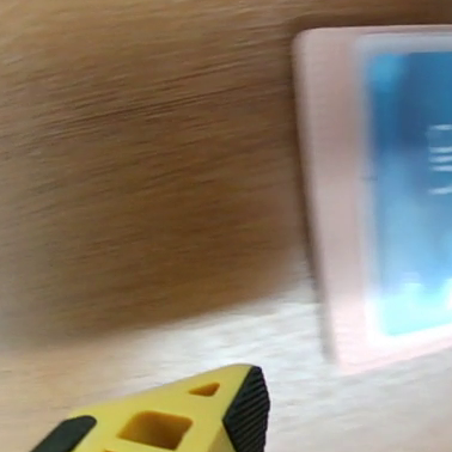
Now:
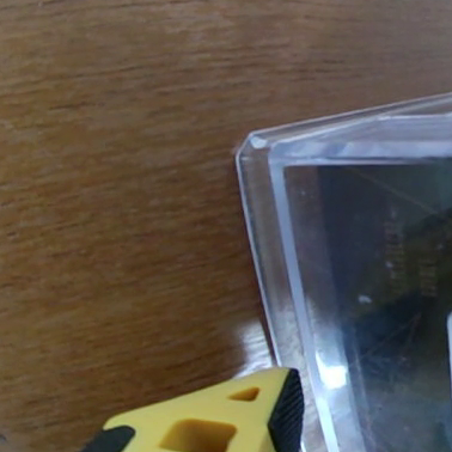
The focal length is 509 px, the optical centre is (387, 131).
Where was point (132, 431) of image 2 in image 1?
on the gripper
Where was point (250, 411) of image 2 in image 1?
on the gripper
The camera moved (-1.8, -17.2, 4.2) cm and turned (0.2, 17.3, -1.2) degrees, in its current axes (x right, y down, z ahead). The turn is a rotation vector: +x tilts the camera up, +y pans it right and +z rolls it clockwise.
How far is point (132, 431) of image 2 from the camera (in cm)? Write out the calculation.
Match in image 1: it moves with the camera, so can't triangulate
Estimated depth ≈ 5.9 cm
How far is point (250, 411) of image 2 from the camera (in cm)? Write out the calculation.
Match in image 1: it moves with the camera, so can't triangulate
Estimated depth ≈ 6.9 cm
